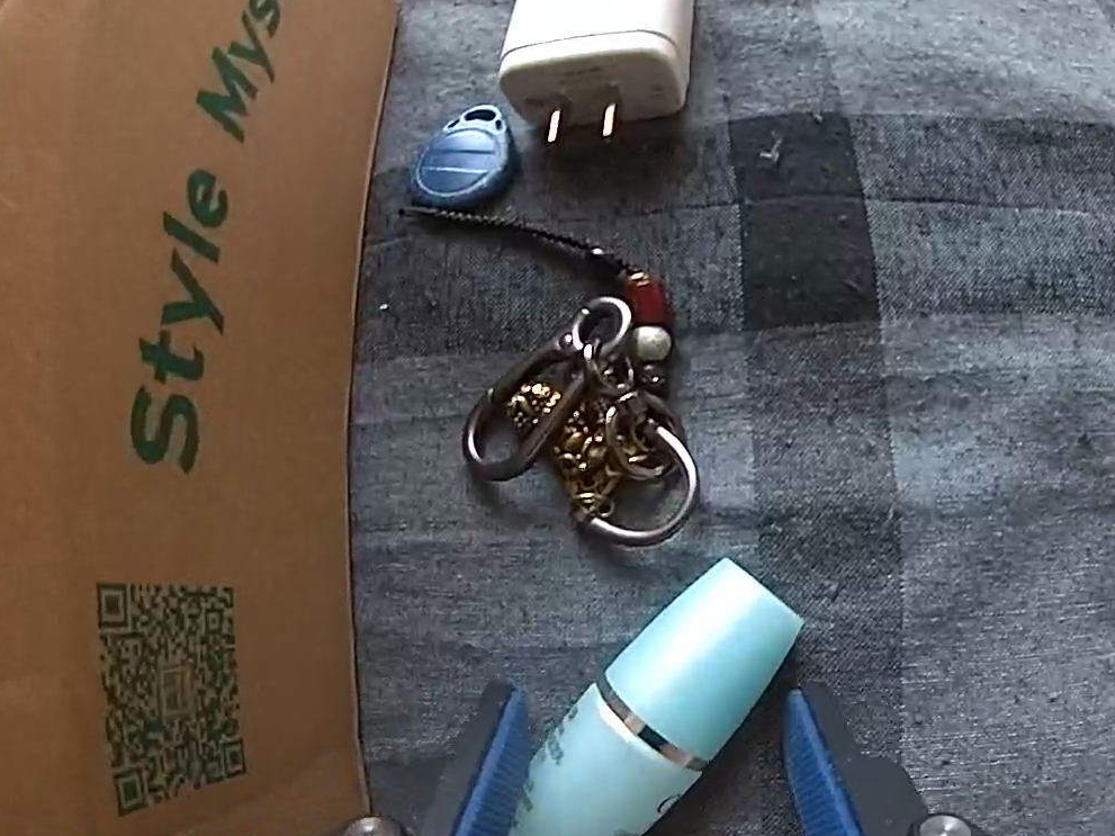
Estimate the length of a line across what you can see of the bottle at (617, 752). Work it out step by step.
Physical span ≈ 2.5 cm
Endpoints: (568, 710), (675, 803)
Span in pixels = √((675 - 568)² + (803 - 710)²) = 142 px
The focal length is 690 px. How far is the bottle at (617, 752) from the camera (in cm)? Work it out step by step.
Distance = focal length × physical span / span in pixels = 690 × 2.5 / 142 = 12.1 cm
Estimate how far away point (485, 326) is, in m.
0.143
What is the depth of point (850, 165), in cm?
13.3
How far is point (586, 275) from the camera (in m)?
0.141
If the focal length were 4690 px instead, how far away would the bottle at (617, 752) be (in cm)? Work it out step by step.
Distance = focal length × physical span / span in pixels = 4690 × 2.5 / 142 = 82.6 cm
